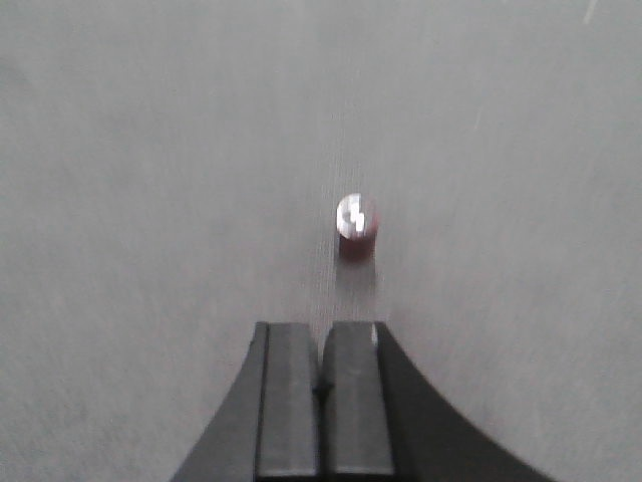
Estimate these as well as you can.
**Question:** distance point <183, 145> and the small dark cylindrical capacitor at <354, 227>
Use mm. Tell me briefly.
**Answer:** About 199 mm apart.

**Question:** How far from the camera would you say the small dark cylindrical capacitor at <354, 227> is? Use mm. Tell me briefly.
**Answer:** Depth: 356 mm.

**Question:** Tell me: point <528, 426> or point <92, 208>, which is nearer the camera? Tell me briefly.
**Answer:** Point <528, 426>, I think.

**Question:** Tell me the distance from the camera to point <183, 145>. Use mm. Tell me briefly.
**Answer:** It's roughly 460 mm from the lens.

**Question:** Of point <286, 143> and point <105, 345>, which lies nearer to the camera? Tell me briefly.
**Answer:** Should be point <105, 345>.

**Question:** If I'm looking through this camera, how far away is point <486, 259>? Use mm. Tell me briefly.
**Answer:** About 382 mm from the camera.

**Question:** What's the z-distance of point <614, 246> from the camera? Use mm. Tell me briefly.
**Answer:** Somewhere near 389 mm.

